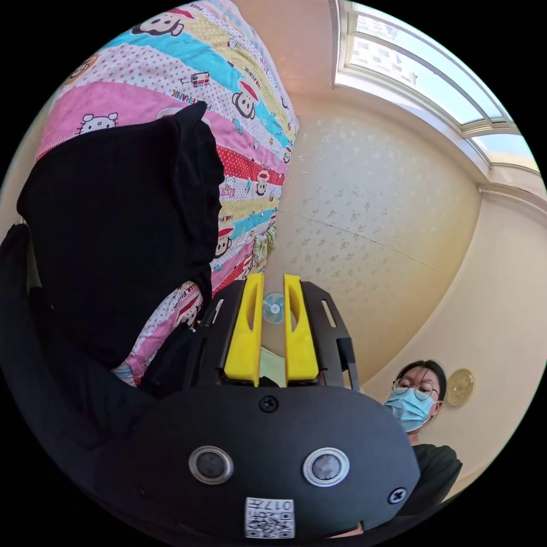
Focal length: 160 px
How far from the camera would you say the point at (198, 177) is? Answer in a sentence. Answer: The distance from the camera to the point at (198, 177) comes out to 0.40 m.
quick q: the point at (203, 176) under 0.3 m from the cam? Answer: no
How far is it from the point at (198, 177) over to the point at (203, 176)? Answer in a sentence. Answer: The vector from the point at (198, 177) to the point at (203, 176) has a length of 0.03 m.
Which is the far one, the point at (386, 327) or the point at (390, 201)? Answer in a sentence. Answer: Of the pair the point at (386, 327) and the point at (390, 201), the one farther out is the point at (386, 327).
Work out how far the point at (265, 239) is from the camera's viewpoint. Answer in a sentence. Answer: Seen from the camera, the point at (265, 239) lies at a depth of 1.48 m.
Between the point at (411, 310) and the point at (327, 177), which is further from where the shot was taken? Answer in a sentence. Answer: Depth comparison of the point at (327, 177) and the point at (411, 310): the farther is the point at (411, 310).
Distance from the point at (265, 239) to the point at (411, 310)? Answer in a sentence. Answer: A straight line from the point at (411, 310) to the point at (265, 239) would be 2.14 m long.
